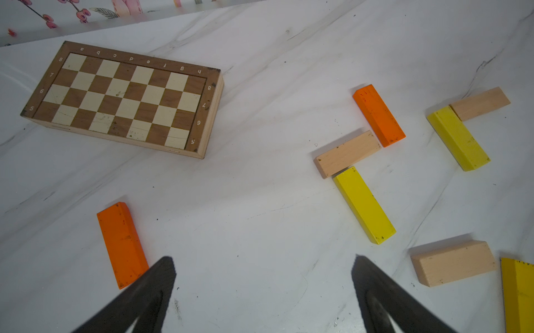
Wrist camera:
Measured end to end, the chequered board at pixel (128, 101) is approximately 20.3 centimetres.
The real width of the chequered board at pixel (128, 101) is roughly 10.1 centimetres.
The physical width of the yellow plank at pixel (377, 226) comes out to 3.2 centimetres.
